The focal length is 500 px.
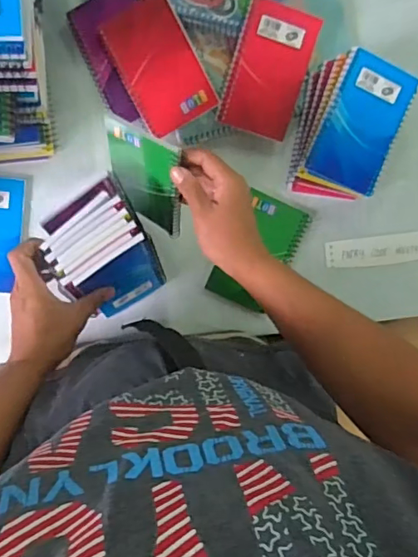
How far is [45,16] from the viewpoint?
1.850 ft

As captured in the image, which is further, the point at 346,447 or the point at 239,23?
the point at 239,23

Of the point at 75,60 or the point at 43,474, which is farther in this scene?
the point at 75,60

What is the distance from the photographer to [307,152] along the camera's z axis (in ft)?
1.885

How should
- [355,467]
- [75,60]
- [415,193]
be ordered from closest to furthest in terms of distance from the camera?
[355,467]
[75,60]
[415,193]

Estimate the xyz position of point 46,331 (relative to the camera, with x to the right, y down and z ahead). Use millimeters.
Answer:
(-153, 51, 462)

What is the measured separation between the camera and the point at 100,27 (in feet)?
1.804

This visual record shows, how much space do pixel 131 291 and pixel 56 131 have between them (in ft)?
0.650

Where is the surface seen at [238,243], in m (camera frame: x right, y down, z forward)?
(0.025, -0.028, 0.444)

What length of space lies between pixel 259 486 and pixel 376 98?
18.40 inches

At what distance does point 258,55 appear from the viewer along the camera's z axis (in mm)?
572

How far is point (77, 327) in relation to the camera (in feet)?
1.597

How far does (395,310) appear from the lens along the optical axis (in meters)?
0.651

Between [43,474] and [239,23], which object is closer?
[43,474]

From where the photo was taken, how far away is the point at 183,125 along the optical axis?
0.570 metres

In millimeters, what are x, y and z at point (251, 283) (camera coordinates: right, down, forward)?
(35, 6, 438)

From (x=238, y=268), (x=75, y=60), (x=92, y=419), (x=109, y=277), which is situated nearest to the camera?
(x=92, y=419)

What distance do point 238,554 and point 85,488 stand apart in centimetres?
7.9

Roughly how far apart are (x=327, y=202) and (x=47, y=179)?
1.085ft

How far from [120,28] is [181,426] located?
1.476 ft

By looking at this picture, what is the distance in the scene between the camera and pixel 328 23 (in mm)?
596

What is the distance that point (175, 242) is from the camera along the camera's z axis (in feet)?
1.966

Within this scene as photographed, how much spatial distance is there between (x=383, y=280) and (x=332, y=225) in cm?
9.6
